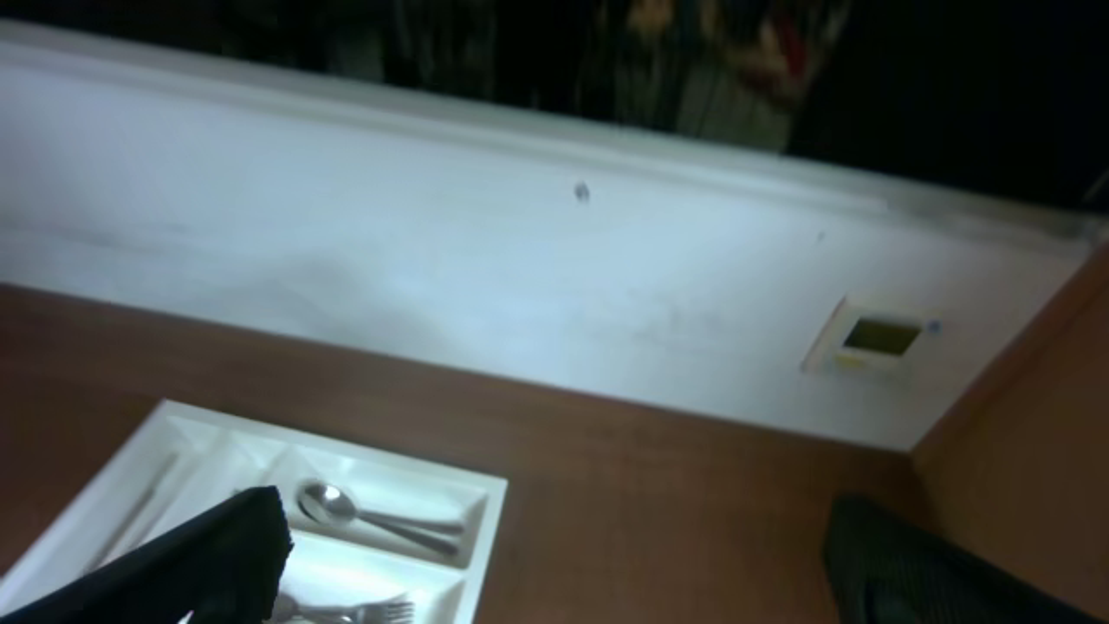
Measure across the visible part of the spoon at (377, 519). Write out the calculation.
Actual size ≈ 19.2 cm
Edge pixels: (296, 495), (452, 542)
Size in the image = √((452 − 296)² + (542 − 495)²) = 163 px
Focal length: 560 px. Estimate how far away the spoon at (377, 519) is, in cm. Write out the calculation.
Depth = focal length × actual size / size in the image = 560 × 19.2 / 163 = 66.0 cm
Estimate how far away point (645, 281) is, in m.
0.711
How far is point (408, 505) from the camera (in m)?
0.678
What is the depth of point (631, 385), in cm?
83.5
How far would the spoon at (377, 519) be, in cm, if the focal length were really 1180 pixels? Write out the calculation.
Depth = focal length × actual size / size in the image = 1180 × 19.2 / 163 = 139.0 cm
